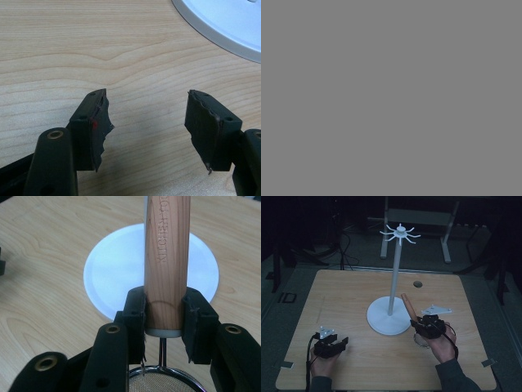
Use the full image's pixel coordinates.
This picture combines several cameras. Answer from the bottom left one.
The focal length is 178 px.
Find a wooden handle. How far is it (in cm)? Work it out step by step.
Pixel: (167, 257)
Endpoints: (145, 266), (187, 267)
Span in the image = sqrt((187 - 145)^2 + (267 - 266)^2) = 42 px
Actual span ≈ 2.2 cm
Depth = focal length * actual span / span in the image = 178 * 2.2 / 42 = 9.3 cm
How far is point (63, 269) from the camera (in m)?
0.298
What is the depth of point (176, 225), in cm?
8.8
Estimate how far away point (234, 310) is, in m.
0.245
